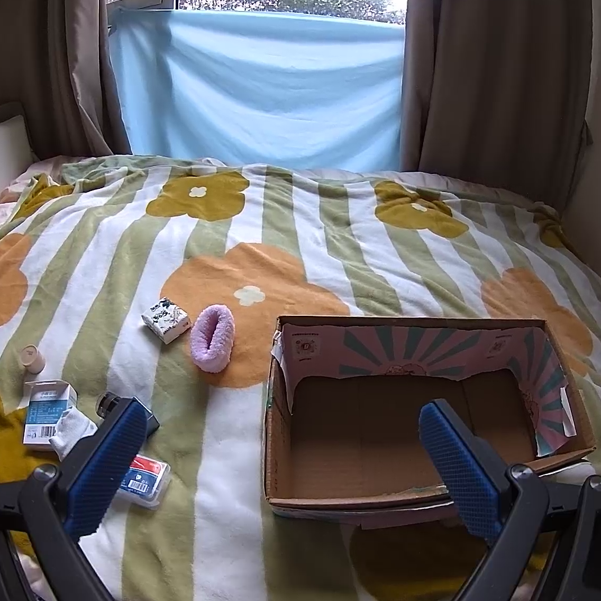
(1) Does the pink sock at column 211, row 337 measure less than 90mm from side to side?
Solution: yep
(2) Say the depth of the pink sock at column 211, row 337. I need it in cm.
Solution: It's roughly 38.6cm from the lens.
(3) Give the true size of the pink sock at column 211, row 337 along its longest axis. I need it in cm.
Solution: I'd guess 8.2cm.
